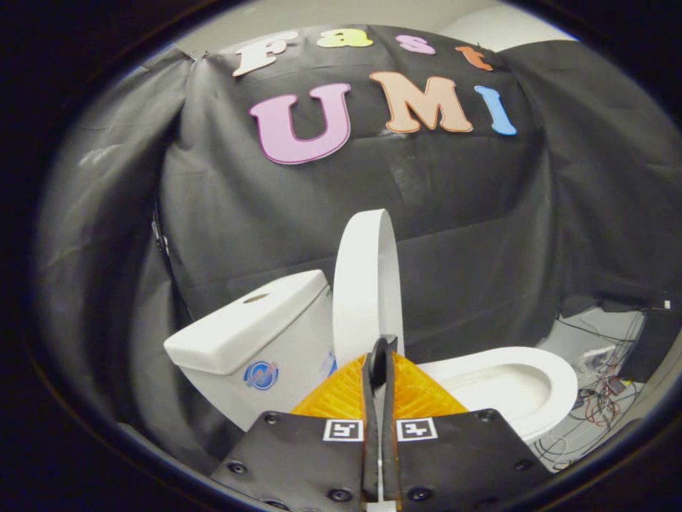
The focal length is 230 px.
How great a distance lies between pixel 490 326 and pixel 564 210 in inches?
30.08

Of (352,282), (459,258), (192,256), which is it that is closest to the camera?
(352,282)

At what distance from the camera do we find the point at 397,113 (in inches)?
22.49

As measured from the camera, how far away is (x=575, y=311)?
2.356 feet

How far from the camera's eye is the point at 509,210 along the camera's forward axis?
0.680 m

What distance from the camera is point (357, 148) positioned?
23.55 inches

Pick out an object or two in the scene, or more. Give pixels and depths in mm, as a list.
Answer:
- tank (253, 331): 236 mm

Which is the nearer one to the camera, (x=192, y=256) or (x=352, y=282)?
(x=352, y=282)

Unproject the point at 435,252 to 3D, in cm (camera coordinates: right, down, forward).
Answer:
(28.7, -1.3, 66.7)

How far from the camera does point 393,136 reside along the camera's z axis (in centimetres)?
59.4

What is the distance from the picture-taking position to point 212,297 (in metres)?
0.602

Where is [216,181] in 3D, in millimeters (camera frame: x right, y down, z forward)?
(-378, -249, 586)

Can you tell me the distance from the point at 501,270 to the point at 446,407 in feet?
2.744

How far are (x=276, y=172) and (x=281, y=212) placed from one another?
0.437 feet

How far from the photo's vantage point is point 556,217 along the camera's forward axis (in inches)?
27.55

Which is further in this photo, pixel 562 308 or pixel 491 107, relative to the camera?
pixel 562 308

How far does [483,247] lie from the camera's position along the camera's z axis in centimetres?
68.7

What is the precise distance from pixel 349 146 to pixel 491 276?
2.269 ft
